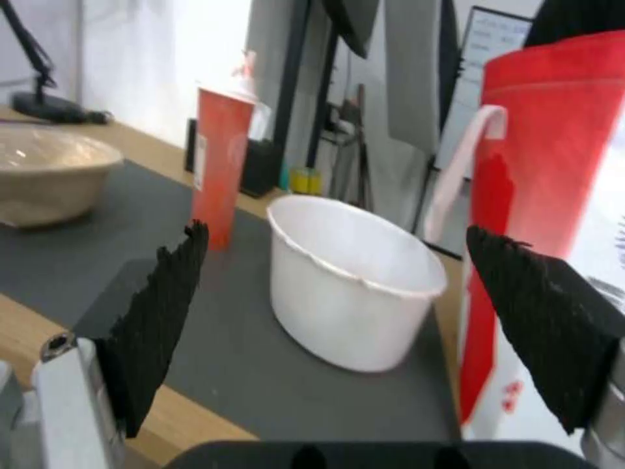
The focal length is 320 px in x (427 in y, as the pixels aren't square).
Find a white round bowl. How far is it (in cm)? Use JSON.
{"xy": [351, 287], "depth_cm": 31.0}
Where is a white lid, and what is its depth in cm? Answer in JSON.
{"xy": [236, 87], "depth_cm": 42.0}
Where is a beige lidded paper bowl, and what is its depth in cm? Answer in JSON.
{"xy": [49, 172], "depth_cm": 36.1}
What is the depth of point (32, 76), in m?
0.985
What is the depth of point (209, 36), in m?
0.869
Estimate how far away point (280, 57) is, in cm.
103.6
